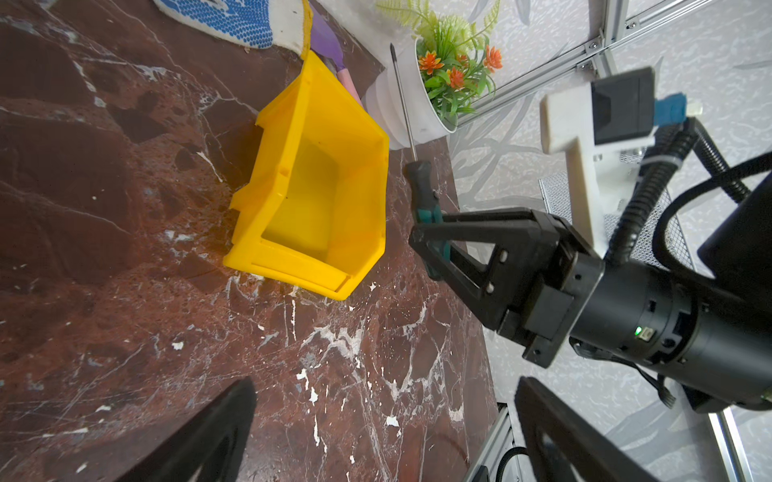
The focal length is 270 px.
From where the picture was taken, the yellow bin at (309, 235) is about 296mm away.
The left-right offset of the yellow bin with respect to the end effector is 81mm left.
